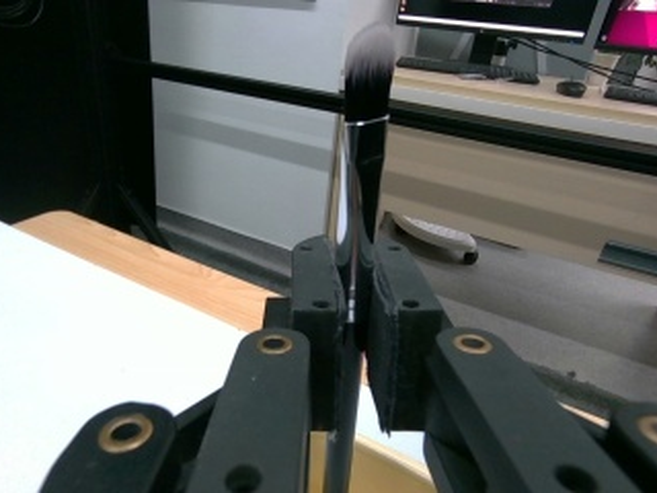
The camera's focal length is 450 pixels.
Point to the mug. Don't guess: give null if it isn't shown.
null
